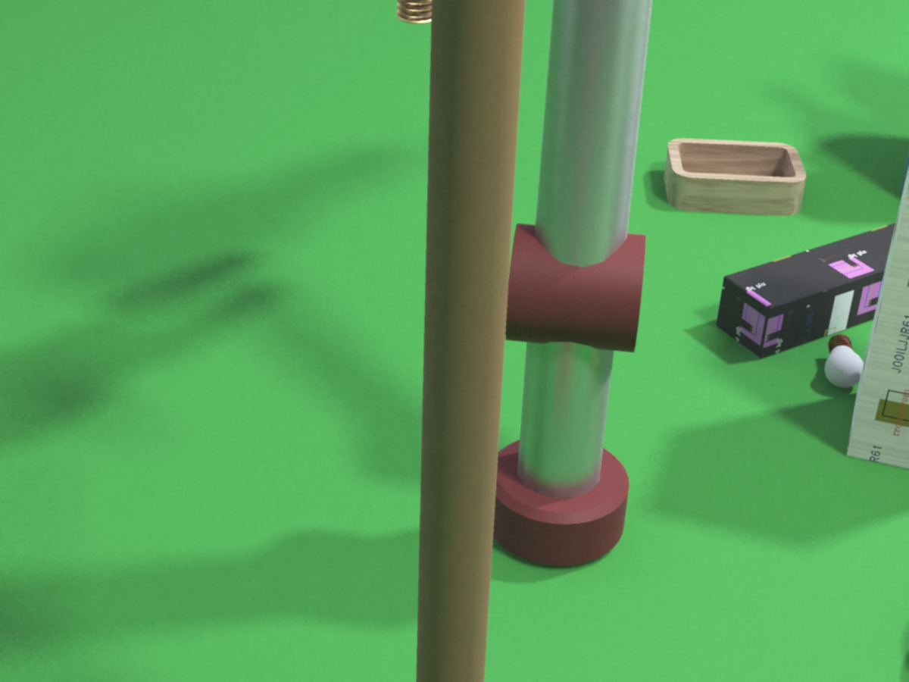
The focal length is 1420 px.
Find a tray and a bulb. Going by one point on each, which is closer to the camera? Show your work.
Tray: at (734, 187), depth ≈ 102.6 cm
Bulb: at (842, 362), depth ≈ 84.1 cm
Depths: 84.1 < 102.6
Closer: bulb
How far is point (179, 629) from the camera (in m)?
0.67
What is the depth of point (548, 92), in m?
0.62
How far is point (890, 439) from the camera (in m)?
0.78
